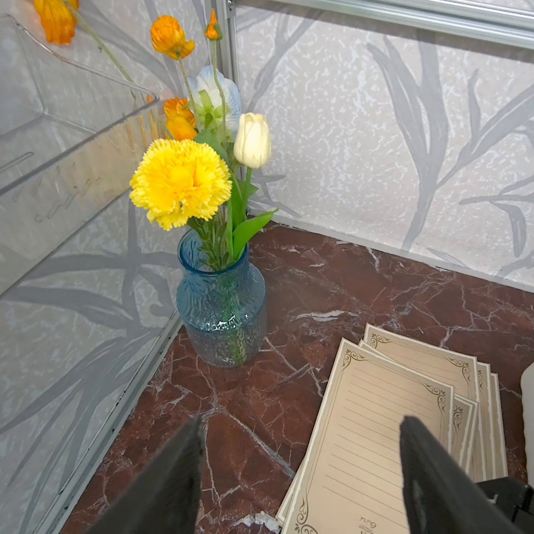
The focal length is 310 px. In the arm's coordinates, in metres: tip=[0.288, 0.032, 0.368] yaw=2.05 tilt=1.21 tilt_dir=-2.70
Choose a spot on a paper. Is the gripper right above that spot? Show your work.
Paper: at (347, 496)
Spot straight below the gripper: (272, 524)
Error right in the image ≈ 0.092 m
Error up in the image ≈ 0.025 m
Image right, in the arm's axes = (cos(yaw), sin(yaw)) = (cos(2.05), sin(2.05)) = (-0.461, 0.887)
Image up, in the arm's axes = (-sin(yaw), cos(yaw)) = (-0.887, -0.461)
Move = error right * image right + error up * image up = 0.092 * (-0.461, 0.887) + 0.025 * (-0.887, -0.461) = (-0.065, 0.070) m
New position = tip + move = (0.288, 0.032) + (-0.065, 0.070) = (0.223, 0.102) m
Distance to move = sqrt((-0.065)^2 + 0.070^2) = 0.096 m
Lined up (within 0.02 m)? 0.096 >= 0.02, so no
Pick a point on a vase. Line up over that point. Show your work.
Vase: at (220, 298)
Spot straight below the gripper: (272, 524)
Error right in the image ≈ -0.078 m
Error up in the image ≈ 0.192 m
Image right, in the arm's axes = (cos(yaw), sin(yaw)) = (cos(2.05), sin(2.05)) = (-0.461, 0.887)
Image up, in the arm's axes = (-sin(yaw), cos(yaw)) = (-0.887, -0.461)
Move = error right * image right + error up * image up = -0.078 * (-0.461, 0.887) + 0.192 * (-0.887, -0.461) = (-0.134, -0.158) m
New position = tip + move = (0.288, 0.032) + (-0.134, -0.158) = (0.154, -0.126) m
Distance to move = sqrt((-0.134)^2 + (-0.158)^2) = 0.207 m
Lined up already (within 0.02 m)? 0.207 >= 0.02, so no
